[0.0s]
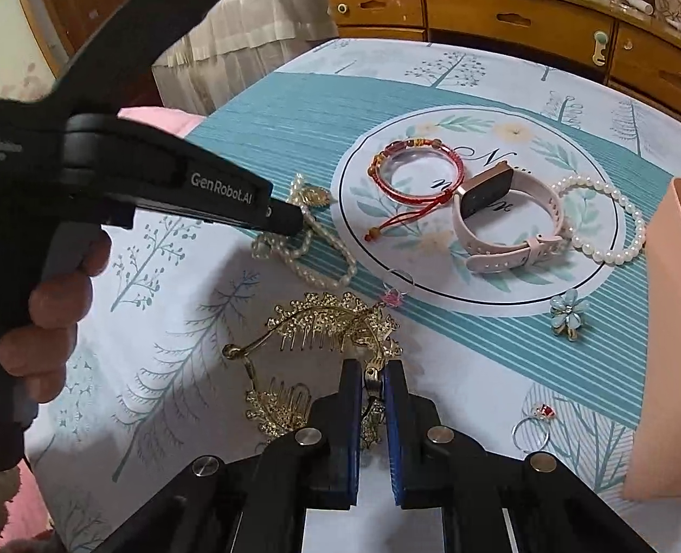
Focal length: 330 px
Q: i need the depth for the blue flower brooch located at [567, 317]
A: The camera is 0.163 m from the blue flower brooch located at [567, 317].
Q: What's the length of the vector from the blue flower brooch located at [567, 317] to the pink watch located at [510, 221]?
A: My estimate is 0.080 m.
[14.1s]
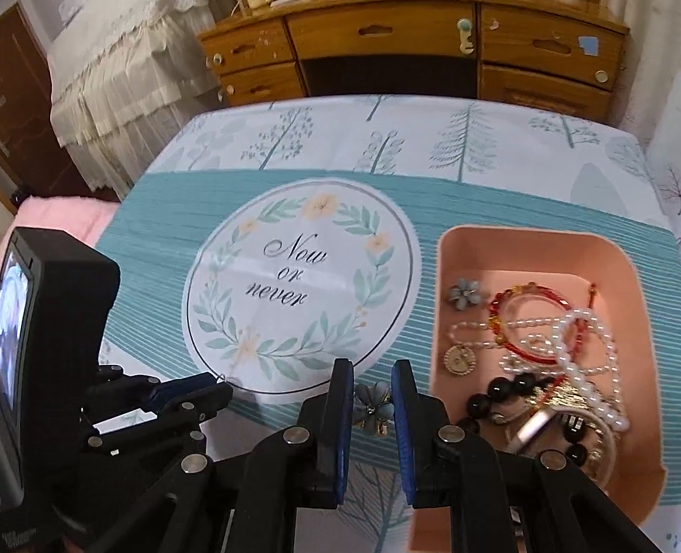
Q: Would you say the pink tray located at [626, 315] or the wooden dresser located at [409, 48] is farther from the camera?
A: The wooden dresser sits farther back.
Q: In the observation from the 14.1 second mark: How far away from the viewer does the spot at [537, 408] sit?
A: Somewhere near 0.170 m.
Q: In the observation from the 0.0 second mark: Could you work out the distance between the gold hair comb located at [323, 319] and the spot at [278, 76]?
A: Best guess: 0.445 m.
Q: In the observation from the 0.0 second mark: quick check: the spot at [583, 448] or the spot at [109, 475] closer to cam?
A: The closer one is the spot at [583, 448].
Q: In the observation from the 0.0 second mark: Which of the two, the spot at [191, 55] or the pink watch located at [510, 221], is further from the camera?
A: The spot at [191, 55] is the more distant one.
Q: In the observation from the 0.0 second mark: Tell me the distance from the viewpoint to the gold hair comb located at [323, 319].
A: It's about 0.197 m away.
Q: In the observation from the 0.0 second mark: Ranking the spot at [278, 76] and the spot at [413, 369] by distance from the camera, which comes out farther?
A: The spot at [278, 76] is further.
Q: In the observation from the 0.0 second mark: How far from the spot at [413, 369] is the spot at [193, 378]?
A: Straight line: 0.142 m.
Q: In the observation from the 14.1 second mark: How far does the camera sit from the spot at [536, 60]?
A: Looks like 0.649 m.
